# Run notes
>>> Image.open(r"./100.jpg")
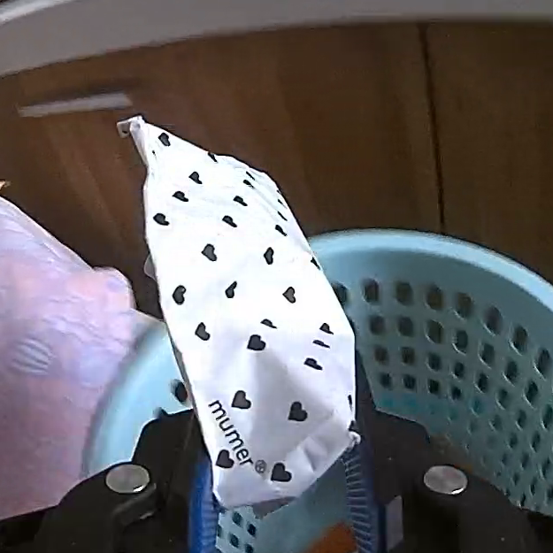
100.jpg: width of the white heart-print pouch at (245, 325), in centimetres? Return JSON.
{"result_cm": 3.2}
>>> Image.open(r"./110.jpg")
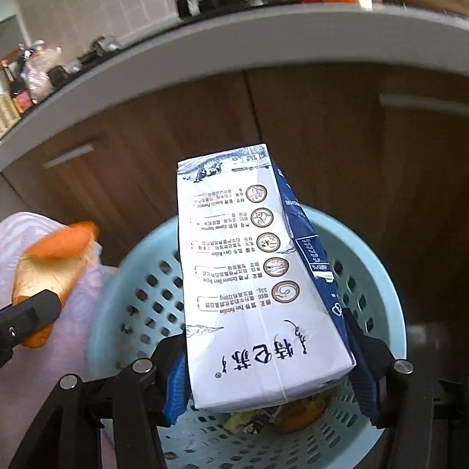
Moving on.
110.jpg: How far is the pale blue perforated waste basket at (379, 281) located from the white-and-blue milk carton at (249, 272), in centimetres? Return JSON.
{"result_cm": 12.4}
